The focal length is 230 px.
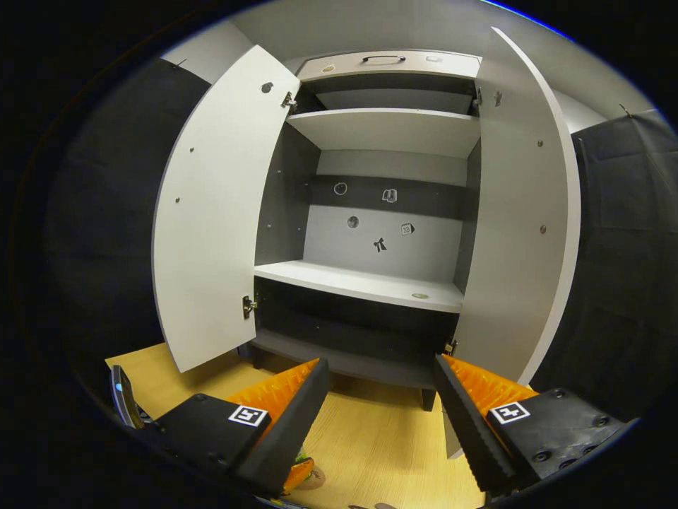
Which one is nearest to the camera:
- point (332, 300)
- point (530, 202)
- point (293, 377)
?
point (530, 202)

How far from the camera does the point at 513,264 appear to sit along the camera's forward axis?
0.103 metres

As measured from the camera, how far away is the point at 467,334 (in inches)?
6.46

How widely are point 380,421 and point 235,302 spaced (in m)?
0.237

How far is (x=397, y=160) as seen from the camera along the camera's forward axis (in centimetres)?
30.9

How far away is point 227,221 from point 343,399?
280 millimetres

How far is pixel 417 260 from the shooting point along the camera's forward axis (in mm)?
312

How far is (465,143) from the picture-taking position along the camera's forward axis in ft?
0.739

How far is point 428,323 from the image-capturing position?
0.314 m

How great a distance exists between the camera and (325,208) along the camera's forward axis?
354 mm

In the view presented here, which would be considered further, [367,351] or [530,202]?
[367,351]

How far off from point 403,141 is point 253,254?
0.849 feet

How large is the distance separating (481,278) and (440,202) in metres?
0.177

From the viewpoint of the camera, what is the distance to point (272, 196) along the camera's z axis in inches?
10.53

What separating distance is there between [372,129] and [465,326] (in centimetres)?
28.3

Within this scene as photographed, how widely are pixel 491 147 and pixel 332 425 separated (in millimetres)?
367

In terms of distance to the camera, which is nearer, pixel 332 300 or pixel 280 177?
pixel 280 177

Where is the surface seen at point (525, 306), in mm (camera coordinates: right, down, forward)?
(94, 30, 83)

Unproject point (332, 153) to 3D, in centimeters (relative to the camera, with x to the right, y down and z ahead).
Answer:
(-1.7, -19.1, 34.5)

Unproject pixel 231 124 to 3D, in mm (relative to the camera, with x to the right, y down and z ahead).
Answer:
(-113, -142, 168)

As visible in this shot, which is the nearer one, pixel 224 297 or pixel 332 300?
pixel 224 297

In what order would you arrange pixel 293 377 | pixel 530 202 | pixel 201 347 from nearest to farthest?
pixel 530 202, pixel 293 377, pixel 201 347

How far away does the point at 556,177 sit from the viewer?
58 mm
